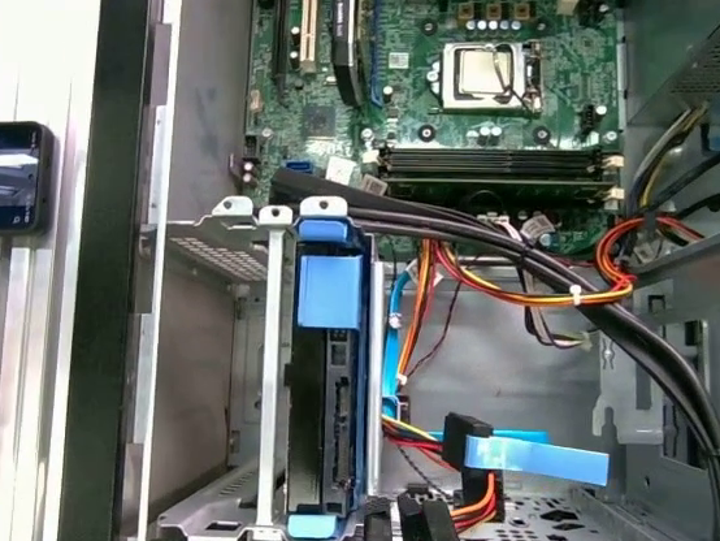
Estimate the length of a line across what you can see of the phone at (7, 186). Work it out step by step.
Physical size ~ 7.9 cm
Endpoints: (7, 122), (7, 234)
Apparent size = 234 - 122 = 112 px
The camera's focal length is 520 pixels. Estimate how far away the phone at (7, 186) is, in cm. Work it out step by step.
Depth = focal length * physical size / apparent size = 520 * 7.9 / 112 = 36.7 cm
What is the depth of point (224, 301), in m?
0.32
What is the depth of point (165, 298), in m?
0.23
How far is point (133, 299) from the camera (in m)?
0.17
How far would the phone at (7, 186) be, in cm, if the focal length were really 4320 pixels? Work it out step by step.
Depth = focal length * physical size / apparent size = 4320 * 7.9 / 112 = 304.7 cm
